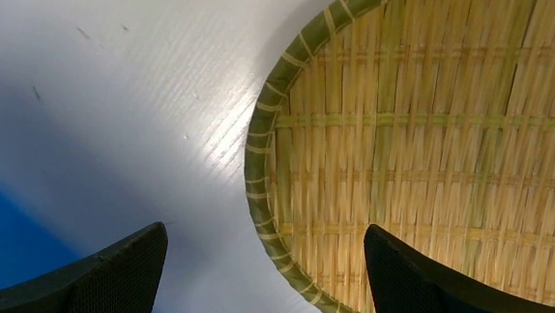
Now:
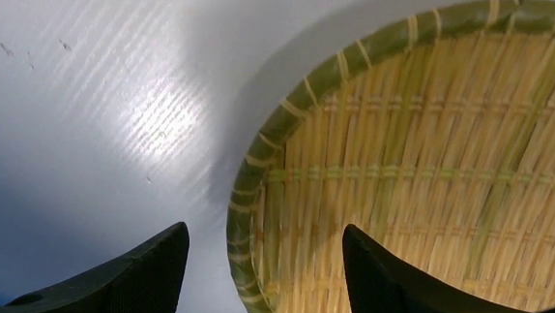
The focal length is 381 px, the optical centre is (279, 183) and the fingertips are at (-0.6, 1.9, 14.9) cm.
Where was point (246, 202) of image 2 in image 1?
[259, 144]
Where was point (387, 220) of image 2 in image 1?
[388, 166]
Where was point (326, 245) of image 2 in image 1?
[333, 190]
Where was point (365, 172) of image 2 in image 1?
[363, 119]
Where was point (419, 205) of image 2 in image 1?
[417, 152]
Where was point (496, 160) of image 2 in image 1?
[484, 104]
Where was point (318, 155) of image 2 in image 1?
[319, 103]
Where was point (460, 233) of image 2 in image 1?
[460, 179]
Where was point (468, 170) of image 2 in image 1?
[459, 115]
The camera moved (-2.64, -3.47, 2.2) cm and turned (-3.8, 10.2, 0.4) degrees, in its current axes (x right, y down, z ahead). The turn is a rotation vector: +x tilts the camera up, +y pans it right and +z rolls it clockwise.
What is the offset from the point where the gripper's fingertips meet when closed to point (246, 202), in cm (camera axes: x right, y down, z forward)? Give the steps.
Same point in image 1: (259, 144)
Lens distortion: small
Without the rotation = (259, 144) rotated by (3.8, -10.2, -0.4) degrees = (189, 117)
Disparity in y = 117 - 202 = -85 px
Pixels from centre = 117 - 183 = -66 px
Depth = (focal length * move down - pixels from centre * move ahead) / disparity = (381 * (-3.47) - (-66) * 2.2) / (-85) = (-1322.07 - (-145.2)) / (-85) = -1176.87 / (-85) = 13.8 cm
Right of the camera = (x - centre x) * depth / focal length = (246 - 279) * 13.8 / 381 = -1.2 cm
Down from the camera = (y - centre y) * depth / focal length = (202 - 183) * 13.8 / 381 = 0.7 cm
Offset = (right, down, depth) - fingertips = (-1.2, 0.7, 13.8) - (-0.6, 1.9, 14.9) = (-0.6, -1.2, -1.1) cm
Between the fingers? maybe
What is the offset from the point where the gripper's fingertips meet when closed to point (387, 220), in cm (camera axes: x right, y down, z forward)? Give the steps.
Same point in image 1: (388, 166)
Lens distortion: small
Without the rotation = (388, 166) rotated by (3.8, -10.2, -0.4) degrees = (318, 141)
Disparity in y = 141 - 220 = -79 px
Pixels from centre = 141 - 183 = -42 px
Depth = (focal length * move down - pixels from centre * move ahead) / disparity = (381 * (-3.47) - (-42) * 2.2) / (-79) = (-1322.07 - (-92.4)) / (-79) = -1229.67 / (-79) = 15.6 cm
Right of the camera = (x - centre x) * depth / focal length = (387 - 279) * 15.6 / 381 = 4.4 cm
Down from the camera = (y - centre y) * depth / focal length = (220 - 183) * 15.6 / 381 = 1.5 cm
Offset = (right, down, depth) - fingertips = (4.4, 1.5, 15.6) - (-0.6, 1.9, 14.9) = (5.0, -0.4, 0.7) cm
Between the fingers? no
